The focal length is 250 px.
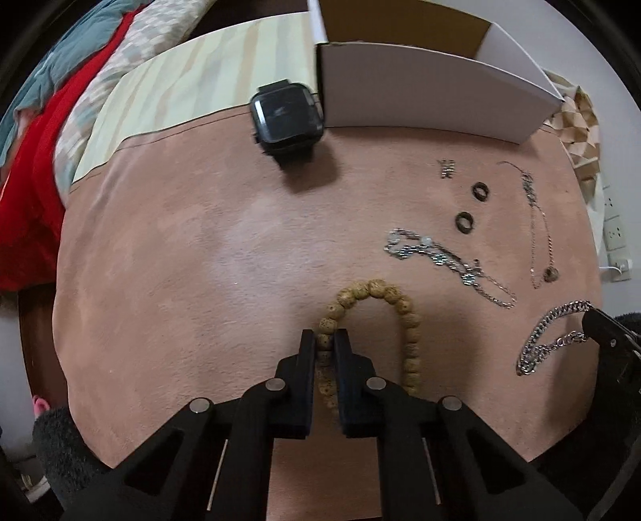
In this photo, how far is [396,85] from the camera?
0.347 ft

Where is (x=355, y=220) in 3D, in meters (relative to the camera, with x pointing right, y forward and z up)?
(0.019, 0.136, 0.029)

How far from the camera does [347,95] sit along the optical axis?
0.381 ft

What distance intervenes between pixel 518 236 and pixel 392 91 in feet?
0.418

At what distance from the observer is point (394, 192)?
0.451 ft

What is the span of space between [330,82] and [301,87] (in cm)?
1.9

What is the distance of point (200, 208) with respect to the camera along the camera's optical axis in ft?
0.462

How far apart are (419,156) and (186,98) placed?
0.206 m

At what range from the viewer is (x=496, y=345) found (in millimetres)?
122

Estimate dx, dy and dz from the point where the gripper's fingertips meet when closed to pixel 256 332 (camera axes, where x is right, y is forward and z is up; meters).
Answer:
(-0.036, -0.001, 0.002)

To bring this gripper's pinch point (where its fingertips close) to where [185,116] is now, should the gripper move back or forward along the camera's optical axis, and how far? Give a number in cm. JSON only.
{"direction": "forward", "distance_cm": 2.4}

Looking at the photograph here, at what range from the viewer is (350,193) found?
0.138 m

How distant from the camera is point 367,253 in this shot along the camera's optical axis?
133 millimetres

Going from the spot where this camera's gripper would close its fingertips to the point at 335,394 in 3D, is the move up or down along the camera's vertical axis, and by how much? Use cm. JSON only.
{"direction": "down", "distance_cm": 3.0}

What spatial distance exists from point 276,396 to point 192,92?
0.247 m

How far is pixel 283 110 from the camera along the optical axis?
10.0 centimetres

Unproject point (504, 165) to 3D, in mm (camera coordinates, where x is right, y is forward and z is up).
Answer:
(141, 139, 83)

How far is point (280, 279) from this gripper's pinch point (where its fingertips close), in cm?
3.8

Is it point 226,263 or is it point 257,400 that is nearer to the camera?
point 257,400

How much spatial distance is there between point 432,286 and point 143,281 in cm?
18.5

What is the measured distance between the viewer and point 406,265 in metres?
0.131

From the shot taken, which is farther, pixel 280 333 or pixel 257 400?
pixel 280 333

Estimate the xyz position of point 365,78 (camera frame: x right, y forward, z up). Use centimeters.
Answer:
(2.3, 10.2, 10.5)

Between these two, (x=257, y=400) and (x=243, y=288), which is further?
(x=243, y=288)

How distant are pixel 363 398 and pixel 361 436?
0.014 m
